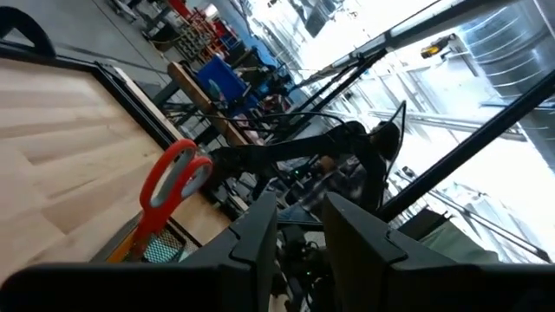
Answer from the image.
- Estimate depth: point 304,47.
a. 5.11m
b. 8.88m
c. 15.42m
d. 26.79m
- a.
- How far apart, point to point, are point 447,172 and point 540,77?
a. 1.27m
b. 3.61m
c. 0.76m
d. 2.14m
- d.
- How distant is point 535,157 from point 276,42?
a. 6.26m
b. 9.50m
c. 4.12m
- c.
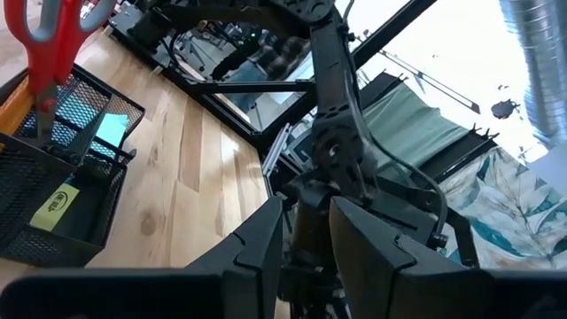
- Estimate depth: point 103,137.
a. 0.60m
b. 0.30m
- b.
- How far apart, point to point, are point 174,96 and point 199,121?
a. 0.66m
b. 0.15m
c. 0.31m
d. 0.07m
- d.
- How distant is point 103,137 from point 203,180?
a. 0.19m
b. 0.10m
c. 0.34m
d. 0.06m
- a.
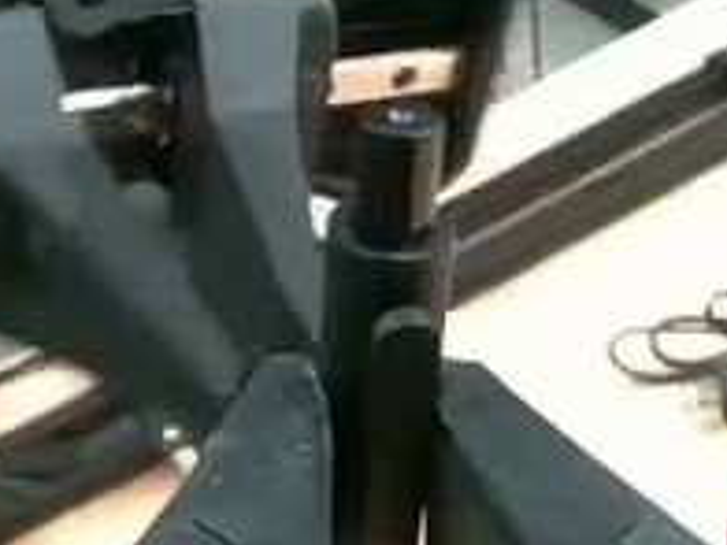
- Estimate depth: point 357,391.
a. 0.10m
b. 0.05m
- a.
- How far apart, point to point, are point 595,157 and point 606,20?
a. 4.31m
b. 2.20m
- b.
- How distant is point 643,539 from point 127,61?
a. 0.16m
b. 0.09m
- a.
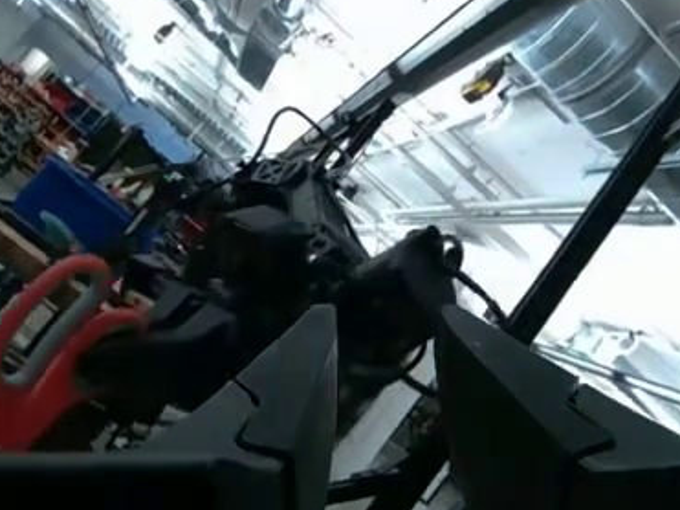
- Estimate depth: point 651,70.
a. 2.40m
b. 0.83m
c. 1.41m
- a.
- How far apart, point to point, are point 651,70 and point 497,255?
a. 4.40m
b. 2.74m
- b.
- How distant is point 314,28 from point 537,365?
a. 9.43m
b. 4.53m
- b.
